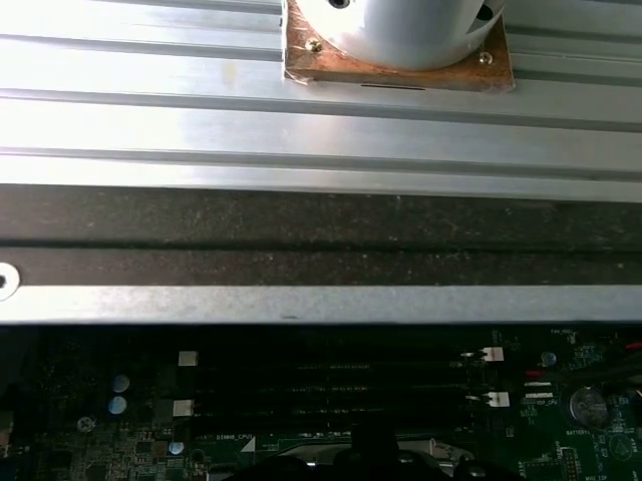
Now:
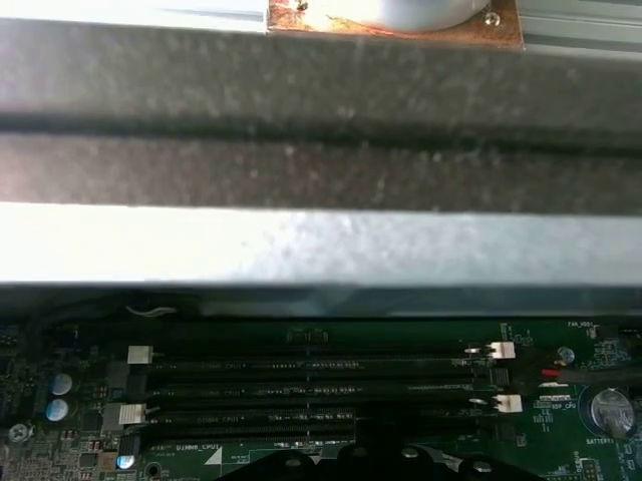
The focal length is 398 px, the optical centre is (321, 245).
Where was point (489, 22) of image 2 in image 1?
[482, 61]
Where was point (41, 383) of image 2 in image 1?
[101, 382]
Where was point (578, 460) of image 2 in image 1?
[559, 448]
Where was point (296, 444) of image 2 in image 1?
[317, 434]
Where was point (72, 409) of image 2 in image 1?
[129, 404]
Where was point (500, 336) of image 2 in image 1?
[491, 341]
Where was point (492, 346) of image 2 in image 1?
[484, 350]
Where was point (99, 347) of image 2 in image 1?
[149, 352]
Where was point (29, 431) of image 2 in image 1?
[93, 423]
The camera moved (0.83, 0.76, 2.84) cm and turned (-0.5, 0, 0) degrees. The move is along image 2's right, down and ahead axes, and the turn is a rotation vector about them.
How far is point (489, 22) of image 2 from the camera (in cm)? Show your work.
Match in image 1: (482, 61)
Lens distortion: small
With the camera's turn undone = (482, 61) rotated by (0.5, 0, 0) degrees = (483, 57)
Disparity in y = 57 − 22 = 35 px
Pixels from centre = 57 − 245 = -188 px
Depth = (focal length × move down − pixels from centre × move ahead) ÷ disparity = (398 × 0.76 − (-188) × 2.84) ÷ 35 = (302.48 − (-533.92)) ÷ 35 = 836.4 ÷ 35 = 23.9 cm
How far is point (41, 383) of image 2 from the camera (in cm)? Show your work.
Match in image 1: (101, 382)
Lens distortion: small
With the camera's turn undone = (101, 382) rotated by (0.5, 0, 0) degrees = (102, 378)
Disparity in x = 102 − 41 = 61 px
Pixels from centre = 102 − 321 = -219 px
Depth = (focal length × move right − pixels from centre × move ahead) ÷ disparity = (398 × 0.83 − (-219) × 2.84) ÷ 61 = (330.34 − (-621.96)) ÷ 61 = 952.3 ÷ 61 = 15.6 cm
